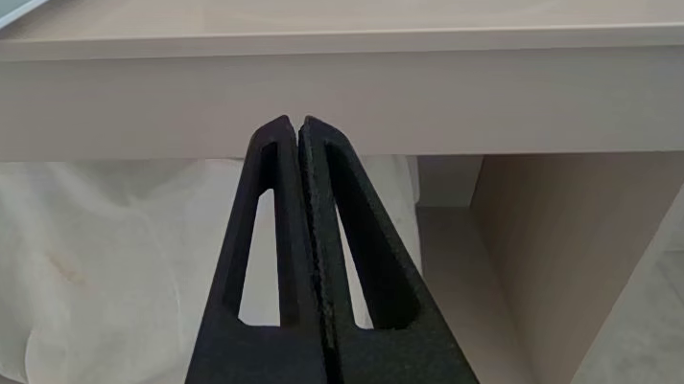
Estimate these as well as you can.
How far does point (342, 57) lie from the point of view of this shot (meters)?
0.382
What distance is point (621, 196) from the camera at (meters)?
0.593
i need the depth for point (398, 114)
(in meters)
0.419
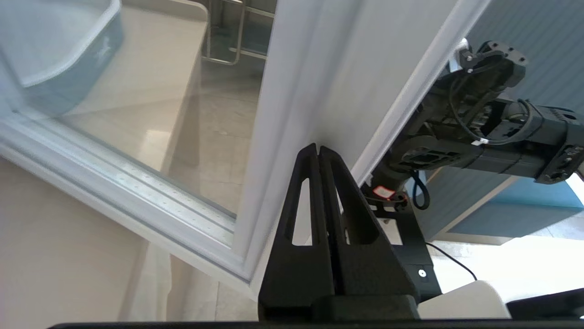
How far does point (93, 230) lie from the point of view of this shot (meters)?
0.317
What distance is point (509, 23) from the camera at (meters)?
1.139
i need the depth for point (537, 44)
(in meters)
1.031
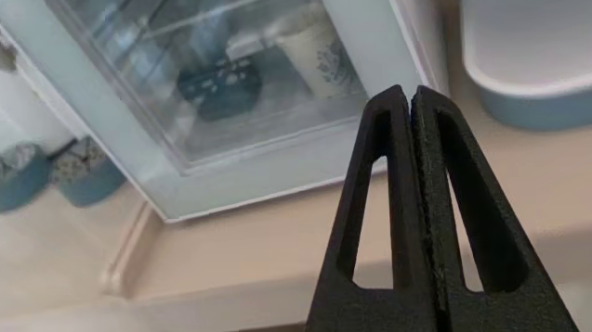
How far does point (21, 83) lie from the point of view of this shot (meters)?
1.028
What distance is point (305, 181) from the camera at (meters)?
0.700
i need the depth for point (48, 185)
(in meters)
1.050
